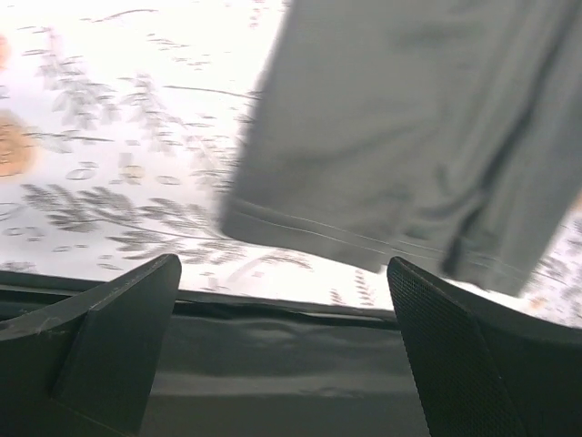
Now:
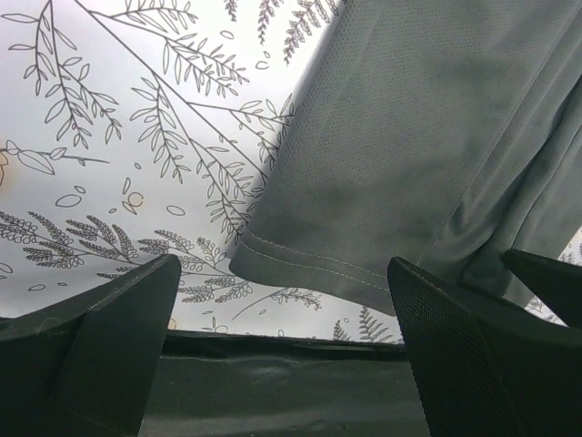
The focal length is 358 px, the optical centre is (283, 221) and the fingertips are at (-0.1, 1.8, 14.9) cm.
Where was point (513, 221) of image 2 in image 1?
[504, 180]
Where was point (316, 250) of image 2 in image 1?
[299, 213]
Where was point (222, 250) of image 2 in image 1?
[212, 215]
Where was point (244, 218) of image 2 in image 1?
[227, 186]
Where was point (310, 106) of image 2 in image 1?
[273, 79]
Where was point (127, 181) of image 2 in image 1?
[125, 156]
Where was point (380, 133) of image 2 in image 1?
[345, 100]
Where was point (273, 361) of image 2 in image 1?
[276, 325]
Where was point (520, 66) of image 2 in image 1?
[482, 26]
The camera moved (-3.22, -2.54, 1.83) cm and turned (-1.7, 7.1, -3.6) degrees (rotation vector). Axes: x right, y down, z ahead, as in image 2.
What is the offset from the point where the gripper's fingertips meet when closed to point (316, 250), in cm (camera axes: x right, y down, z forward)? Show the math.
Same point in image 1: (299, 213)
Lens distortion: small
Without the rotation = (299, 213) rotated by (1.7, -7.1, 3.6) degrees = (255, 202)
Parallax in x = 255 - 316 = -61 px
Pixels from centre = 255 - 283 = -28 px
Depth = (focal length * move right - pixels from centre * move ahead) / parallax = (358 * (-3.22) - (-28) * 1.83) / (-61) = (-1152.76 - (-51.24)) / (-61) = -1101.52 / (-61) = 18.1 cm
Right of the camera = (x - centre x) * depth / focal length = (316 - 283) * 18.1 / 358 = 1.7 cm
Down from the camera = (y - centre y) * depth / focal length = (250 - 221) * 18.1 / 358 = 1.5 cm
Offset = (right, down, depth) - fingertips = (1.7, 1.5, 18.1) - (-0.1, 1.8, 14.9) = (1.8, -0.3, 3.2) cm
Would the fingertips close on that exact spot? no
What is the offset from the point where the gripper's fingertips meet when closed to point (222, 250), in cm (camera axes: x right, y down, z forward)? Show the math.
Same point in image 1: (212, 215)
Lens distortion: small
Without the rotation = (212, 215) rotated by (1.7, -7.1, 3.6) degrees = (165, 198)
Parallax in x = 165 - 222 = -57 px
Pixels from centre = 165 - 283 = -118 px
Depth = (focal length * move right - pixels from centre * move ahead) / parallax = (358 * (-3.22) - (-118) * 1.83) / (-57) = (-1152.76 - (-215.94)) / (-57) = -936.82 / (-57) = 16.4 cm
Right of the camera = (x - centre x) * depth / focal length = (222 - 283) * 16.4 / 358 = -2.8 cm
Down from the camera = (y - centre y) * depth / focal length = (250 - 221) * 16.4 / 358 = 1.3 cm
Offset = (right, down, depth) - fingertips = (-2.8, 1.3, 16.4) - (-0.1, 1.8, 14.9) = (-2.7, -0.5, 1.5) cm
Would the fingertips close on that exact spot? maybe
